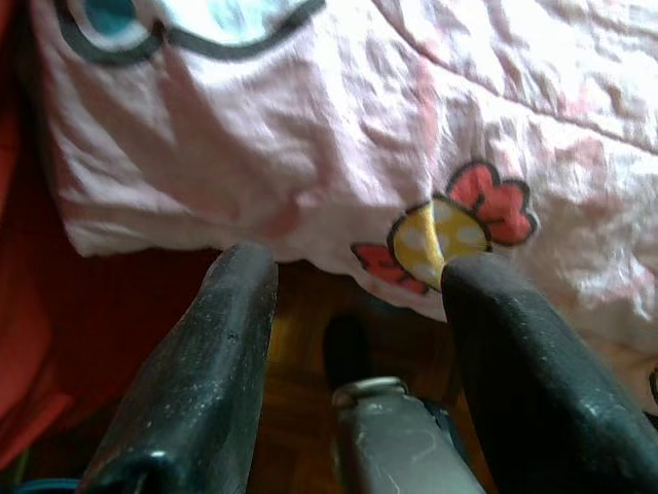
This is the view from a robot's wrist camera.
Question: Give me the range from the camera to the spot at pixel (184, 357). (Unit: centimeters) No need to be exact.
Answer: 6

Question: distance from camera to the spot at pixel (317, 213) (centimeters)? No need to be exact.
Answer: 25

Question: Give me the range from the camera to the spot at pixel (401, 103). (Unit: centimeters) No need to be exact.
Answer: 22

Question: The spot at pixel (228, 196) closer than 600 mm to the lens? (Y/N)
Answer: Y

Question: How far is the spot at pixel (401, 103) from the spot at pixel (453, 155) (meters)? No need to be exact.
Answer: 0.04

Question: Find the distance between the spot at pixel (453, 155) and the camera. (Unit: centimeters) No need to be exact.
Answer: 23

